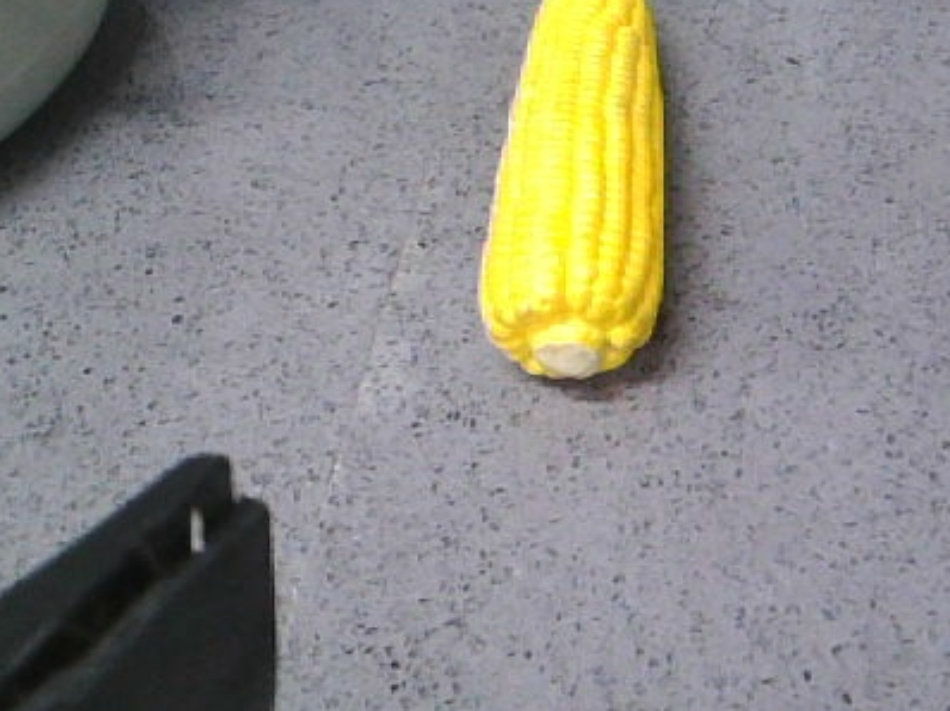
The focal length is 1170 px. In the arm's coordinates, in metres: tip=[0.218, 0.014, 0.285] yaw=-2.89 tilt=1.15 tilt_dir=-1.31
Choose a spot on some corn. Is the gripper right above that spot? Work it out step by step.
Corn: at (574, 225)
Spot straight below the gripper: below the picture
Gap right in the picture ~ -0.021 m
Gap up in the picture ~ 0.163 m
Picture right, in the arm's axes = (cos(yaw), sin(yaw)) = (cos(-2.89), sin(-2.89)) = (-0.969, -0.249)
Picture up, in the arm's axes = (-sin(yaw), cos(yaw)) = (0.249, -0.969)
Move = gap right * picture right + gap up * picture up = -0.021 * (-0.969, -0.249) + 0.163 * (0.249, -0.969) = (0.061, -0.153) m
Goal = tip + move = (0.218, 0.014) + (0.061, -0.153) = (0.279, -0.139) m
Distance to move = sqrt(0.061**2 + (-0.153)**2) = 0.165 m
Lined up (within 0.02 m)? 0.165 >= 0.02, so no
